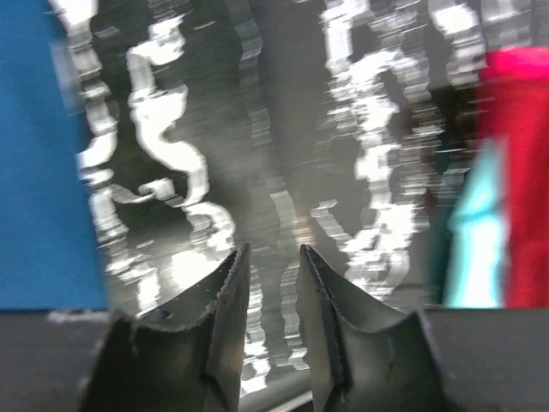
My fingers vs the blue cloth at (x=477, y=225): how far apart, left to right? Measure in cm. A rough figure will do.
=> About 16 cm to the right.
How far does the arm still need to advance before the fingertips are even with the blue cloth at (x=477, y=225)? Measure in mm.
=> The blue cloth at (x=477, y=225) is 83 mm ahead.
